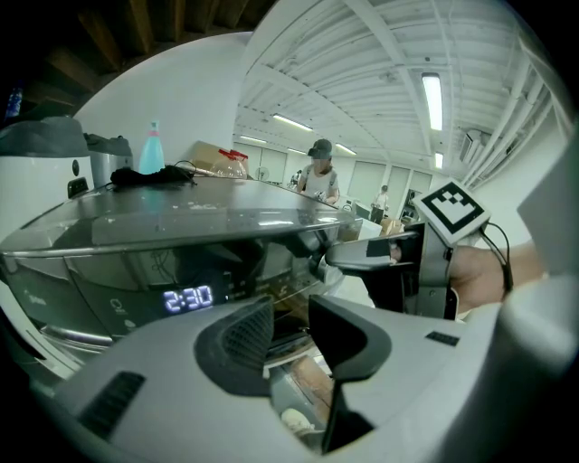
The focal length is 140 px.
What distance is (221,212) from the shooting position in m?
0.134

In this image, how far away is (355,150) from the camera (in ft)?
15.207

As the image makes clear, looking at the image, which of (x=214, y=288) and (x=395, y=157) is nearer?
(x=214, y=288)

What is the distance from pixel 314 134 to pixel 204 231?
5296 millimetres

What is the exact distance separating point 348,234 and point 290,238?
5.01 inches

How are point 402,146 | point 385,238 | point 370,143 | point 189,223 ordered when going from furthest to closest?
1. point 370,143
2. point 402,146
3. point 385,238
4. point 189,223

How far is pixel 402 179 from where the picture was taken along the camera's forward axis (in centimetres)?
438.6

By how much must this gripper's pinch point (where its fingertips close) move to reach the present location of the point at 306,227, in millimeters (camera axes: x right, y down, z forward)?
(8, -56, 36)

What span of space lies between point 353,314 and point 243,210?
0.477ft

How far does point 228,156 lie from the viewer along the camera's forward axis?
71.1cm

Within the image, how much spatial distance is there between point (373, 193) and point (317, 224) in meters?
6.075

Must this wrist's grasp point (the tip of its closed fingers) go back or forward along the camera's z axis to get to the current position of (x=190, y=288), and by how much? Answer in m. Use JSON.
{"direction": "back", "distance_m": 0.021}

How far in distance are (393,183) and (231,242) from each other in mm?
6382

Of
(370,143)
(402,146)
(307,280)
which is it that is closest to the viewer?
(307,280)

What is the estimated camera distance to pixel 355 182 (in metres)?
5.332

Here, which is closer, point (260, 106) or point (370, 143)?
point (260, 106)

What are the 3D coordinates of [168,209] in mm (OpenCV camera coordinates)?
(-145, -24, 129)

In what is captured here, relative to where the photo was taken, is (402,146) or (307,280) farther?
(402,146)

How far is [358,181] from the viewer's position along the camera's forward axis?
5.242 metres

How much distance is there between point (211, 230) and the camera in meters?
0.097

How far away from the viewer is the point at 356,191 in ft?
17.610

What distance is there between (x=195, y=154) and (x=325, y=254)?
1.406m

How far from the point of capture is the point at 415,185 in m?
4.120

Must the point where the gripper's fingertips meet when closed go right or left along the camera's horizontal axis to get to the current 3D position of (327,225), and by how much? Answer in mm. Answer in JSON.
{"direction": "right", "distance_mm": 38}

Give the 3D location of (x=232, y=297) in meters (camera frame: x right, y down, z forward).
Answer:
(-0.055, 0.063, 0.114)

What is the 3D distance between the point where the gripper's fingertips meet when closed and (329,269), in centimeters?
7.8

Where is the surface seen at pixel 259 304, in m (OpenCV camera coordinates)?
(-0.024, 0.054, 0.091)
